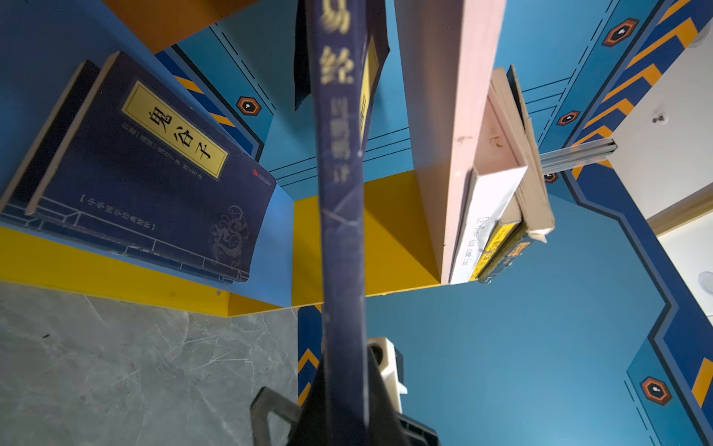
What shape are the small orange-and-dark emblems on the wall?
Hexagonal
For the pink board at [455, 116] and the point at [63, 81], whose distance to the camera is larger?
the point at [63, 81]
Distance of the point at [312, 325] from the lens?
~77.6 cm
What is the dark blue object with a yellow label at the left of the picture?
A book
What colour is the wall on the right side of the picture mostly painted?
Blue
